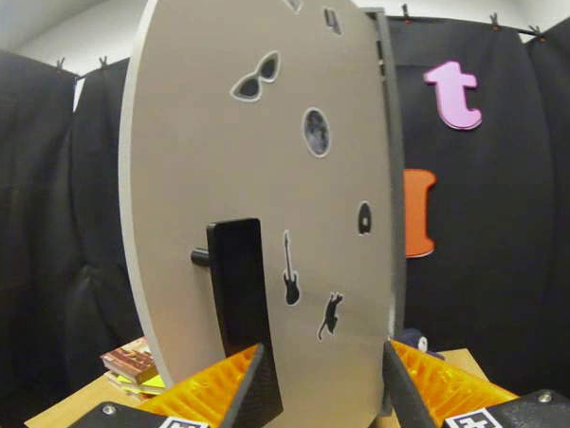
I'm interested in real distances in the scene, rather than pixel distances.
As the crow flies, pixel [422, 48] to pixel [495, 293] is 1018 mm.
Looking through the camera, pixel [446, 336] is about 880 mm away.
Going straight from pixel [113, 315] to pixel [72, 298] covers 176 mm.
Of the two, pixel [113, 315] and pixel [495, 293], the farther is pixel [113, 315].
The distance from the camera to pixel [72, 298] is 906 mm.
